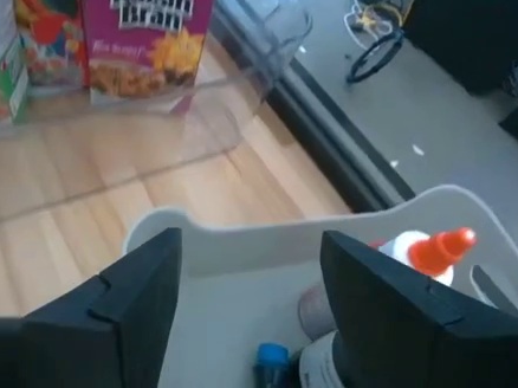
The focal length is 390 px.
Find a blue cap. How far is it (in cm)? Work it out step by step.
Pixel: (271, 351)
Opposite edges: (258, 353), (288, 355)
Size in pixels = √((288 − 258)² + (355 − 353)²) = 30 px
Physical size ≈ 1.6 cm
Depth = focal length × physical size / size in pixels = 390 × 1.6 / 30 = 20.8 cm
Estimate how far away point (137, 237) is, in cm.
16.3
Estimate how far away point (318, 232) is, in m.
0.220
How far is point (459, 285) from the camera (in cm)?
20.7
